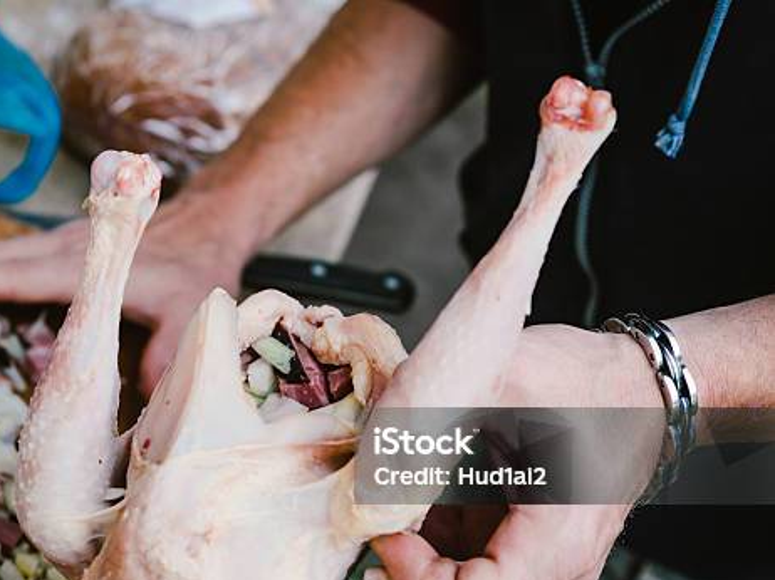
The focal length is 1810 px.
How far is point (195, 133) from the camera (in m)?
1.084
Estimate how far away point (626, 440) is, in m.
0.691
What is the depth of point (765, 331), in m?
0.729
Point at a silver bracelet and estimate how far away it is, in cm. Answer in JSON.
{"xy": [668, 386], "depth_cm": 69.2}
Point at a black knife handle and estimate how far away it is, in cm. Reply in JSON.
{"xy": [331, 282], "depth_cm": 95.6}
